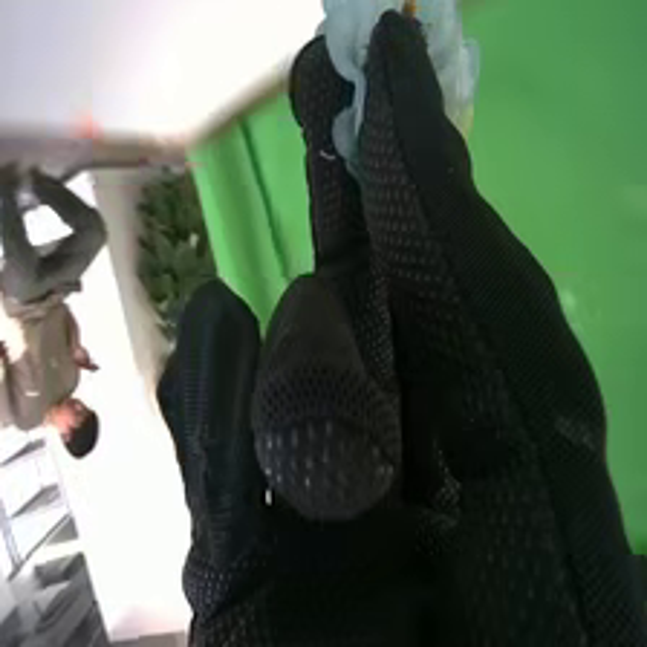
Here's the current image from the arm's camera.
camera to the surface at <142, 590> distance pls
A rough figure will do. Answer: 2.9 meters
Need the farther of the surface at <157, 330> and the surface at <261, 223> from the camera. Answer: the surface at <157, 330>
Please determine how far apart the surface at <261, 223> and the surface at <171, 287> are. A rough figure will do. Answer: 1.8 meters
